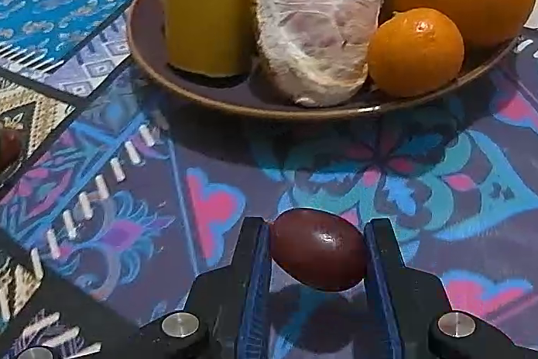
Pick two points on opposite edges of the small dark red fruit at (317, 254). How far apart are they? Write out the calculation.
Real span: about 2.0 cm
Opposite edges: (311, 288), (325, 211)
Span in pixels = sqrt((325 - 311)^2 + (288 - 211)^2) = 78 px
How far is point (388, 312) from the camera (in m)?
0.084
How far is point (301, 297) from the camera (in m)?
0.138
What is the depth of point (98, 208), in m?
0.167
